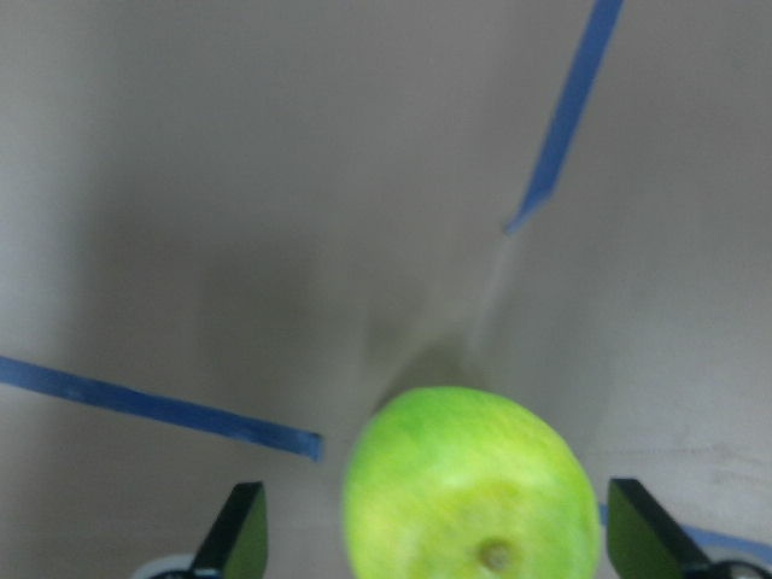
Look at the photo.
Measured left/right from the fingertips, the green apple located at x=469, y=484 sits 1.0 centimeters to the right.
